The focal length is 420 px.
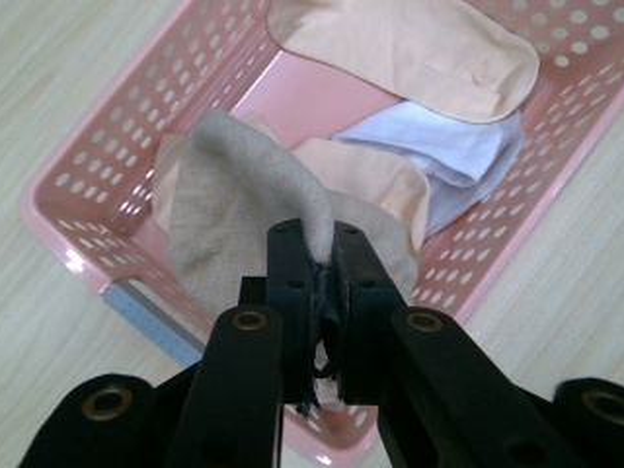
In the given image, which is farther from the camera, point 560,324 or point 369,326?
point 560,324

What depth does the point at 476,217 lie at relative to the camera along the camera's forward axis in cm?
27.1

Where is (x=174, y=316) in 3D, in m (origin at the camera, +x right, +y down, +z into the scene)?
(-0.074, 0.045, 0.221)

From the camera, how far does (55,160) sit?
8.01 inches

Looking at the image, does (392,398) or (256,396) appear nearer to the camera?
(256,396)

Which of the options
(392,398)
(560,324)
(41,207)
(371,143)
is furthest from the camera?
(560,324)

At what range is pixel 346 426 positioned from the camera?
0.722 ft

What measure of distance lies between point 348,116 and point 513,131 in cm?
10.8

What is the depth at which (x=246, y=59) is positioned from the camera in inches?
11.57

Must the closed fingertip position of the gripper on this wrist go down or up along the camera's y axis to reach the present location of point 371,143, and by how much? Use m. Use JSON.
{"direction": "up", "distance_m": 0.066}

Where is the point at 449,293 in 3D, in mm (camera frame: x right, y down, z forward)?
(73, 32, 233)

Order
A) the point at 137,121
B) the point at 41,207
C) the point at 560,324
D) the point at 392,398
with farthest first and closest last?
the point at 560,324, the point at 137,121, the point at 41,207, the point at 392,398

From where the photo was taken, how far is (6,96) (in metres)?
0.290

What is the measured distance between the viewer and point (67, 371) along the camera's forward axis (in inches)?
10.84

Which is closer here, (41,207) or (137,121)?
(41,207)

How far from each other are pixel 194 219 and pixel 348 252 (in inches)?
3.58

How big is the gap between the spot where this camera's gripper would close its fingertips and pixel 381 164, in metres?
0.170

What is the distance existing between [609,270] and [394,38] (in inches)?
8.81

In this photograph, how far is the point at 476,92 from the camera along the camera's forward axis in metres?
0.299

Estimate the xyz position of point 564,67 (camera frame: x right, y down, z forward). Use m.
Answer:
(0.167, -0.111, 0.295)

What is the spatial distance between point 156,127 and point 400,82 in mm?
169

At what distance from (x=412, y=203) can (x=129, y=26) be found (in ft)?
0.795

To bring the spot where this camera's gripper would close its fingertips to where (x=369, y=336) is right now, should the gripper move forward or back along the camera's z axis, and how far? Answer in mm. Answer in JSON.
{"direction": "back", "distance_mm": 31}

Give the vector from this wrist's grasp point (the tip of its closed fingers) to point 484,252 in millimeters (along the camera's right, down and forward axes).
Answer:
(90, 3, 119)

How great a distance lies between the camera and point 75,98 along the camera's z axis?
0.294 metres

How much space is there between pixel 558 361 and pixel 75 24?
16.75 inches

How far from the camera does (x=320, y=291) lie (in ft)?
0.317
